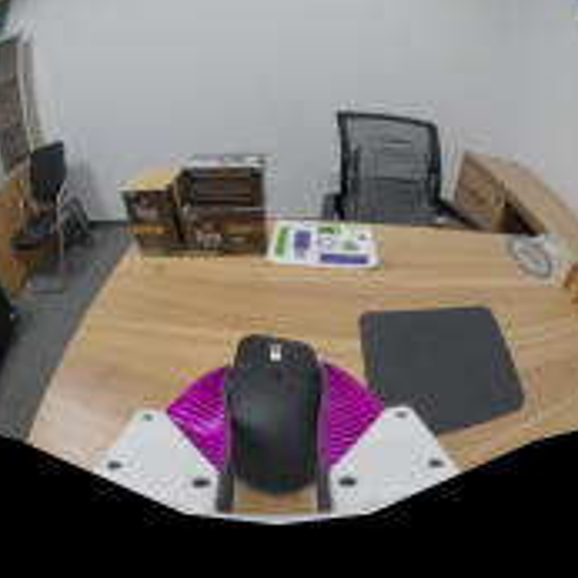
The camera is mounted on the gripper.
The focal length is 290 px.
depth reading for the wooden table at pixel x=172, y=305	44.2 cm
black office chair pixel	x=389, y=165
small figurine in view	0
